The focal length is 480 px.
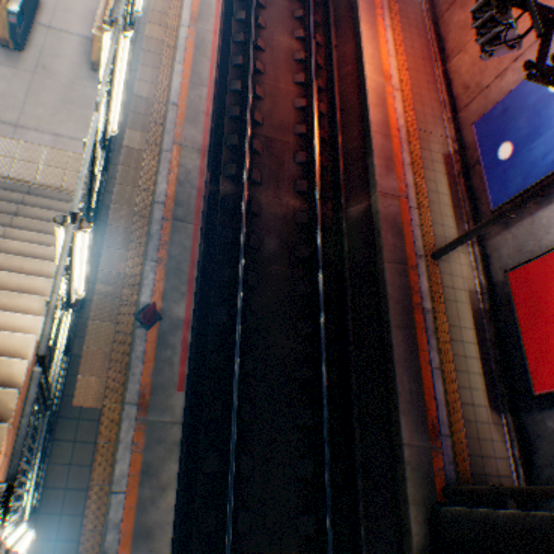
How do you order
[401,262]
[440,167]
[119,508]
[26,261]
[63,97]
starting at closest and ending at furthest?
[26,261]
[119,508]
[63,97]
[401,262]
[440,167]

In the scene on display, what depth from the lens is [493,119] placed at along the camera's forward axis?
12128mm

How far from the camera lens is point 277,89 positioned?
14.4 metres

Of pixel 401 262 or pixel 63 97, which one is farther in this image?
pixel 401 262

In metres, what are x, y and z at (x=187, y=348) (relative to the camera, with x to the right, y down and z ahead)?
(-1.74, 1.33, 9.10)

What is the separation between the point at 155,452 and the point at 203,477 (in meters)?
1.74

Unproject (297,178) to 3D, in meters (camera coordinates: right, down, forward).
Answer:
(0.51, -2.76, 13.32)

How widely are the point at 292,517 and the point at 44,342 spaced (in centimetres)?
790

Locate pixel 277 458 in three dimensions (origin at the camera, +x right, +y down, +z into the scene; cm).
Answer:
(-4, 372, 1027)

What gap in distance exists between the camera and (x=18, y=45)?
32.3 feet

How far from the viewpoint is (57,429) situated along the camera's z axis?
25.4 ft

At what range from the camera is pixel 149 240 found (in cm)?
959

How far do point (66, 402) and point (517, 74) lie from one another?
12.8 m

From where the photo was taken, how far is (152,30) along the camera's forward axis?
11726mm

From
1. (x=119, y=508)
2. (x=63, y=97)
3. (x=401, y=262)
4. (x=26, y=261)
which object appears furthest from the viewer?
(x=401, y=262)

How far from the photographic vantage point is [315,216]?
1280cm

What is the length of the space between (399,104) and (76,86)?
356 inches

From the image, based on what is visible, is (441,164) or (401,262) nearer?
(401,262)

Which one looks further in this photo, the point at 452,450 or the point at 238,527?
the point at 452,450

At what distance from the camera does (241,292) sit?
35.9 feet

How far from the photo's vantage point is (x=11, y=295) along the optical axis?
6.06 meters

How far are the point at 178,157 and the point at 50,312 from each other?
7.53m

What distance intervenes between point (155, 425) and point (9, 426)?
3872 millimetres
